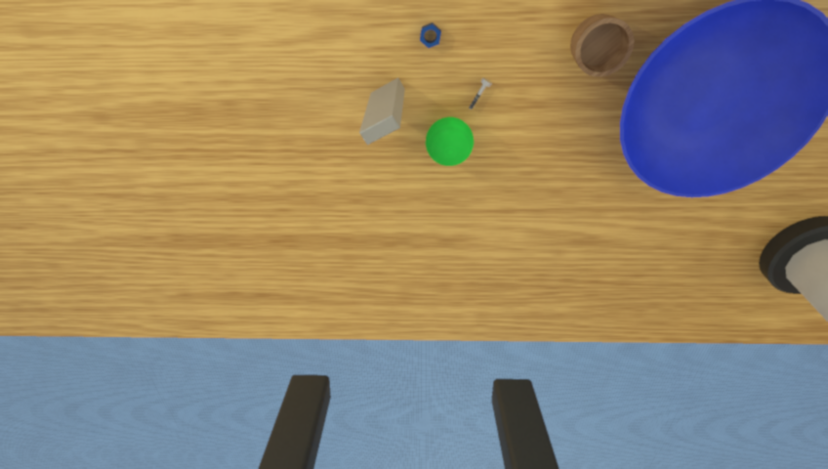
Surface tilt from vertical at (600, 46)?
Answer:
~90 degrees.
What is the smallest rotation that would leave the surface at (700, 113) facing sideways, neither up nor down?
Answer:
~90 degrees.
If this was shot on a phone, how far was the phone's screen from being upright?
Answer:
~55 degrees.
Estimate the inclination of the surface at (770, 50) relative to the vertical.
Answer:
~58 degrees.
